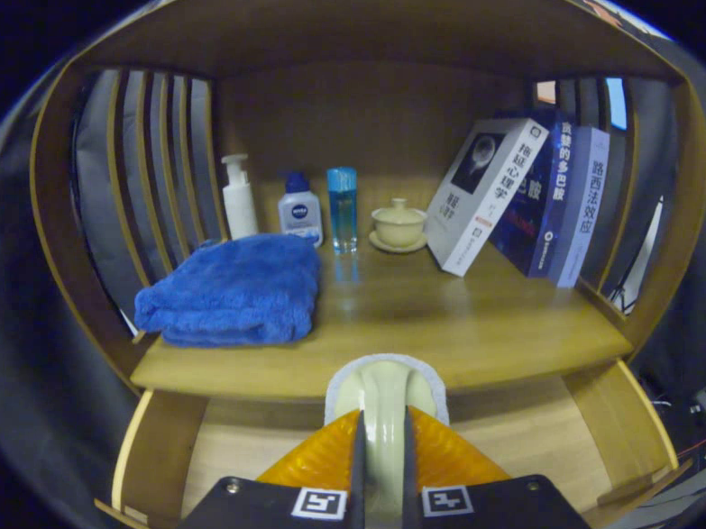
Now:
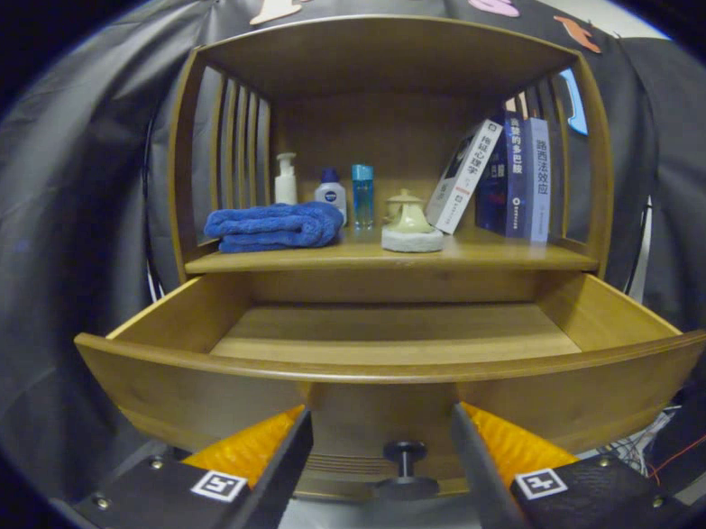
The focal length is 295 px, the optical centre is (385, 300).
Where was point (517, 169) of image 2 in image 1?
[558, 195]
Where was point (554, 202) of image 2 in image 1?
[594, 243]
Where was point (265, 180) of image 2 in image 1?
[212, 187]
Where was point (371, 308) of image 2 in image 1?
hidden
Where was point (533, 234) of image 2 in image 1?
[561, 279]
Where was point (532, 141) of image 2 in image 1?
[587, 161]
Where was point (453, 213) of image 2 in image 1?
[467, 250]
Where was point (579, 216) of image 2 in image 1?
hidden
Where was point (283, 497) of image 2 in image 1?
on the gripper
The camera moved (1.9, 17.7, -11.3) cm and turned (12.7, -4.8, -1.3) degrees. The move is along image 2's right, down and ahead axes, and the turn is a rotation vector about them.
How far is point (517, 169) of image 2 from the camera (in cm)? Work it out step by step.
In image 1: (558, 195)
Lens distortion: too large to triangulate
Depth ≈ 41.6 cm
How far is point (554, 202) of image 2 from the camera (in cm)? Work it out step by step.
In image 1: (594, 243)
Lens distortion: too large to triangulate
Depth ≈ 40.1 cm
